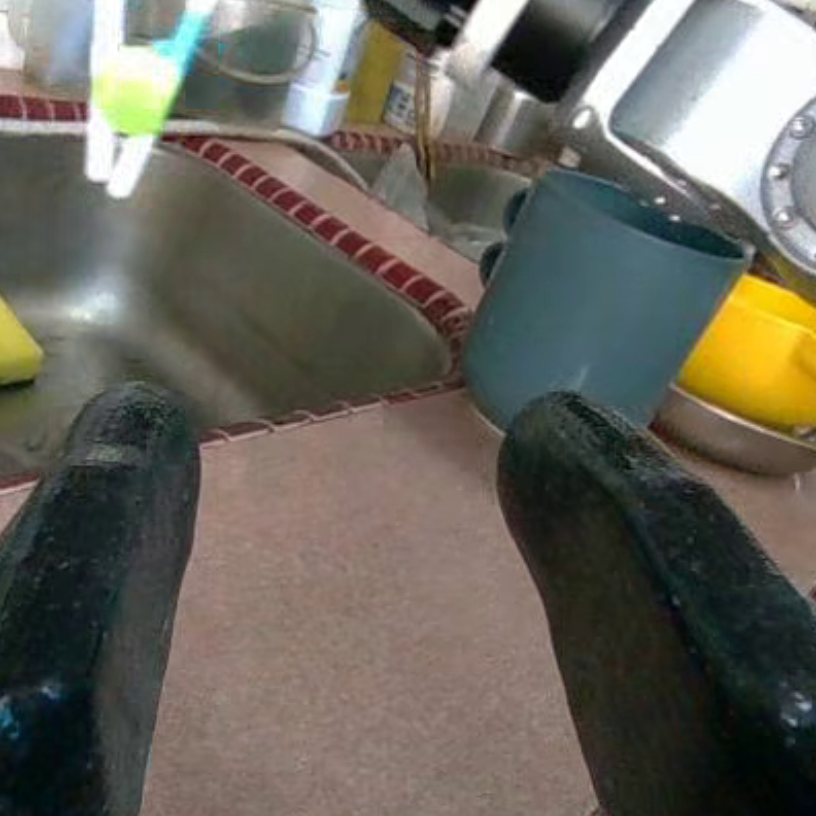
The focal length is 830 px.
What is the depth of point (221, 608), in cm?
20.7
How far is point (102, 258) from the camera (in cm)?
59.0
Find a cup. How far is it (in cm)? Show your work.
Pixel: (606, 289)
Opposite edges: (490, 275), (680, 363)
Apparent size = sqrt((680 - 490)**2 + (363 - 275)**2) = 209 px
Actual size ~ 7.9 cm
Distance from the camera = focal length * actual size / apparent size = 830 * 7.9 / 209 = 31.4 cm
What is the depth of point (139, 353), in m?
0.596
